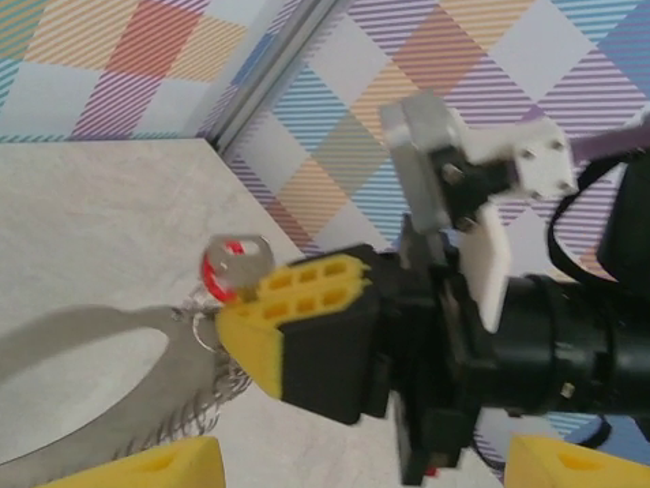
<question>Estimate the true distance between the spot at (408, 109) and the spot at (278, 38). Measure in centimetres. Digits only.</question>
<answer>60.7</answer>
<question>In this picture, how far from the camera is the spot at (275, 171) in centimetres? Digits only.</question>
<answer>81.9</answer>
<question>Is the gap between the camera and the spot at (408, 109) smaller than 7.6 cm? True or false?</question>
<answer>False.</answer>
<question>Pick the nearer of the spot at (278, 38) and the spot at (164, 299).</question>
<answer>spot at (164, 299)</answer>
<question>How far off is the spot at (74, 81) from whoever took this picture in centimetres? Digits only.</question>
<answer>55.1</answer>
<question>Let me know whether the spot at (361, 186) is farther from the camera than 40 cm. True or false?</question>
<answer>True.</answer>
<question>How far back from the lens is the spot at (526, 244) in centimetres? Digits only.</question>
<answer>67.0</answer>
